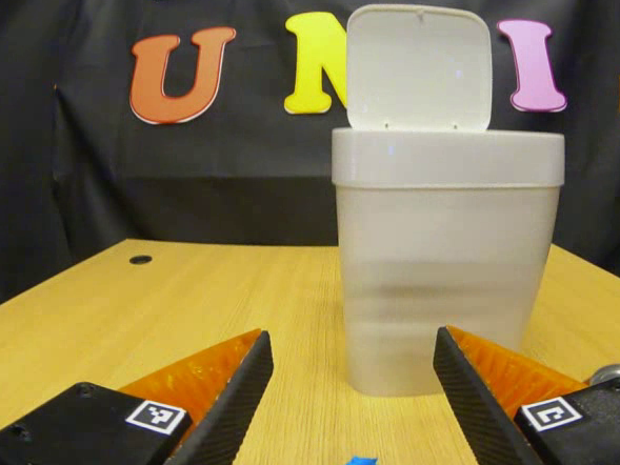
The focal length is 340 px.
The camera's distance to the spot at 292,382 comes out to 328 mm.
The spot at 550,300 and the spot at 244,311 sit about 472 mm from each other.
The distance from the camera to the spot at 244,311 is 478 mm.
Along the camera's viewing axis, the spot at 108,234 is 883 mm out.
The spot at 292,382 and the spot at 328,80 are 728 mm apart.
Compared with the spot at 550,300, the spot at 328,80 is farther from the lens by 312 mm.
The segment joining the spot at 381,283 and the spot at 108,234 has a length of 916 mm.
Of the spot at 356,43 and the spot at 381,283, the camera is farther from the spot at 356,43.
